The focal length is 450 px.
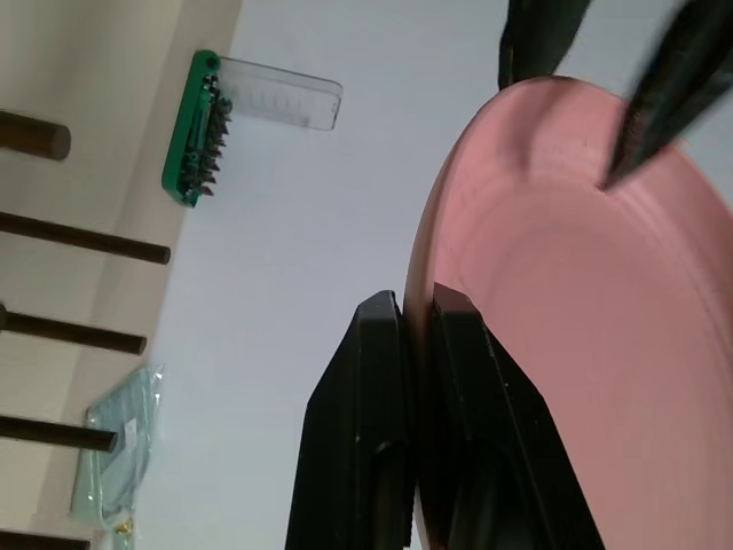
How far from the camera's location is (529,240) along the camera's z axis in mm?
145

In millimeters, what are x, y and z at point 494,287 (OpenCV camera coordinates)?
(38, 3, 131)

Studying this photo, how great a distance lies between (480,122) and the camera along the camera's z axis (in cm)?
12.1

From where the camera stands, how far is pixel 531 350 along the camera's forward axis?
13.1 centimetres

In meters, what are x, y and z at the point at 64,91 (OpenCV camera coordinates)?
(-0.163, -0.102, 0.247)

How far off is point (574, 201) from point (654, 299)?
0.055m

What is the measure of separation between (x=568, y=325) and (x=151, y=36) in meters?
0.358

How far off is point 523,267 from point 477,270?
0.072 ft

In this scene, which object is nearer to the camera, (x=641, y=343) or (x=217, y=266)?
(x=641, y=343)

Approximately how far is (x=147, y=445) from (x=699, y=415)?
20.33 inches

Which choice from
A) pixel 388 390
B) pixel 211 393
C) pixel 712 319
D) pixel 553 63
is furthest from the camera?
pixel 211 393

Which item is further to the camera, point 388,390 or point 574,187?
point 574,187

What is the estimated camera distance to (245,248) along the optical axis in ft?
1.870

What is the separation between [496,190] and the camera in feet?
0.448

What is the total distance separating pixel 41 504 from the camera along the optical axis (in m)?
0.332

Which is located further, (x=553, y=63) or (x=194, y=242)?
(x=194, y=242)

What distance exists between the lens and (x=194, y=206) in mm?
543

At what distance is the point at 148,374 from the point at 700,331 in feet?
1.676

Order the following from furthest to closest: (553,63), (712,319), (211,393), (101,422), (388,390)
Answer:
(211,393)
(101,422)
(712,319)
(553,63)
(388,390)

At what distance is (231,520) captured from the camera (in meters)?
0.530

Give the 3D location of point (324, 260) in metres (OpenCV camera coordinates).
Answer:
(-0.047, -0.020, 0.587)

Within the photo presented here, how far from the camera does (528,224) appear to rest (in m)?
0.146

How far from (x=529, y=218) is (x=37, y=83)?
0.242 m
